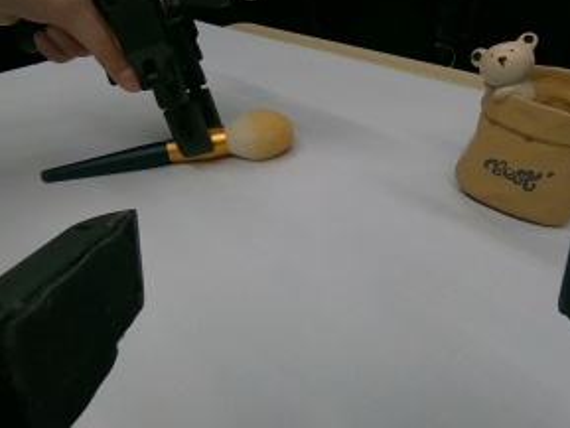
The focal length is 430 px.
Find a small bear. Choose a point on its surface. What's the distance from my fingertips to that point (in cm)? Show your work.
Where the fingertips would meet: pixel (341, 216), depth ≈ 11.2 cm
Small bear: pixel (503, 62), depth ≈ 23.2 cm
Ahead = object depth − fingertip depth = 23.2 − 11.2 = 12.0 cm
Right of the fingertips ≈ 9.8 cm
Down from the fingertips ≈ -7.7 cm
Straight-line distance = √(ahead² + right² + down²) = √(12.0² + 9.8² + (-7.7)²) = 17.3 cm
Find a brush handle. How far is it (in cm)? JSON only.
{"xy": [142, 156], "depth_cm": 32.4}
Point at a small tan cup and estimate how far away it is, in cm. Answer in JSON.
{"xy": [533, 162], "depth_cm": 24.3}
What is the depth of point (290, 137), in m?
0.34
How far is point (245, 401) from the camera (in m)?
0.18
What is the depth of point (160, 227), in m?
0.27
